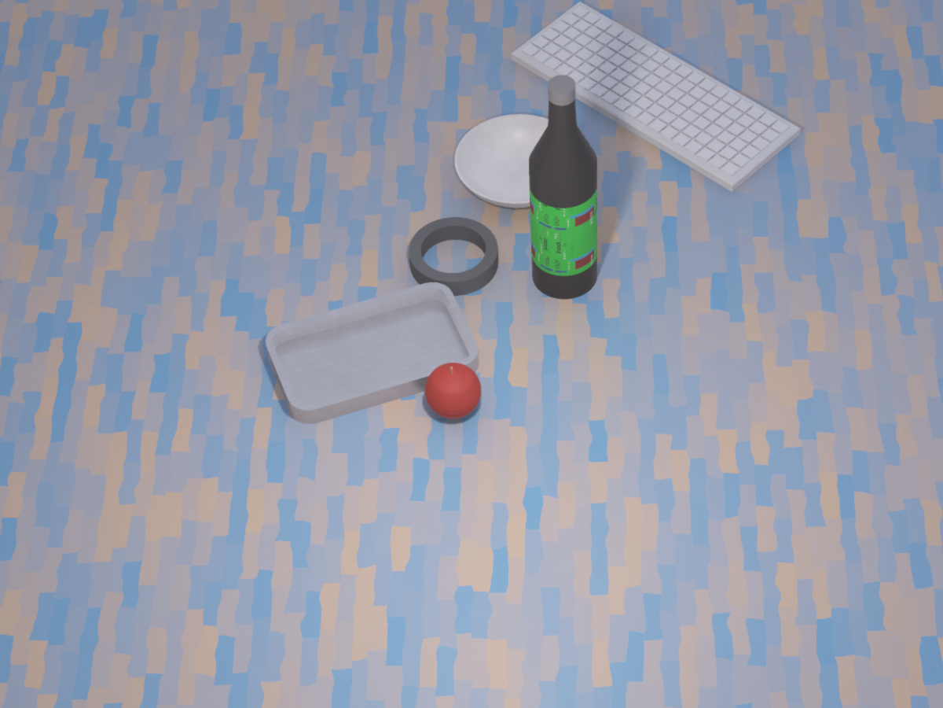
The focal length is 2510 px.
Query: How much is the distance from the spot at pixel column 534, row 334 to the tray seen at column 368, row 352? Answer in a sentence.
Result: The distance is about 0.19m.
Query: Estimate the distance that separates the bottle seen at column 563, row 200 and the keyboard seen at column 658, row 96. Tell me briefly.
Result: Just about 0.37m.
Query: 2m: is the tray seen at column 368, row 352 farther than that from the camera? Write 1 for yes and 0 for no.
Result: 1
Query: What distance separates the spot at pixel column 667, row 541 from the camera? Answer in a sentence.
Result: The spot at pixel column 667, row 541 sits about 2.67m away.
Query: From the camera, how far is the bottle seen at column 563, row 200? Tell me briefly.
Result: Roughly 2.78m.
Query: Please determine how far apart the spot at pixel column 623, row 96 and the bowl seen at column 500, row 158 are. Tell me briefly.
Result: 0.18m
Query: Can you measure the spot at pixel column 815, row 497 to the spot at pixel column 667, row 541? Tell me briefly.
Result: Roughly 0.17m.
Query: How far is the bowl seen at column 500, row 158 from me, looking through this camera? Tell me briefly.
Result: Looks like 3.05m.
